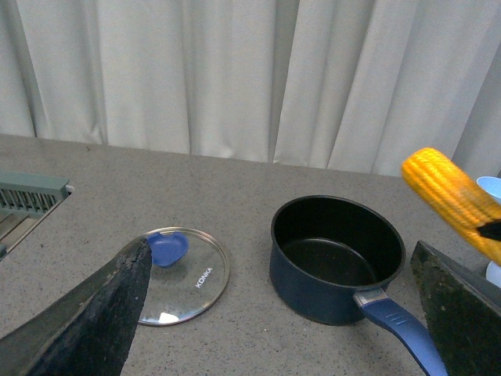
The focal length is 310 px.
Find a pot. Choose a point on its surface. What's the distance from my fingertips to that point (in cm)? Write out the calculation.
Where the fingertips would meet: at (281, 249), depth ≈ 10.2 cm
Pot: at (338, 254), depth ≈ 48.5 cm
Forward = object depth − fingertip depth = 48.5 − 10.2 = 38.3 cm
Right of the fingertips ≈ 12.7 cm
Down from the fingertips ≈ 7.7 cm
Total distance = √(forward² + right² + down²) = √(38.3² + 12.7² + 7.7²) = 41.1 cm
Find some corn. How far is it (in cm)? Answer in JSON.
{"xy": [441, 183], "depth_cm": 30.2}
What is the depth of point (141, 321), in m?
0.369
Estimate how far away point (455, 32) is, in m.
0.550
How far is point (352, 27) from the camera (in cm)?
56.6
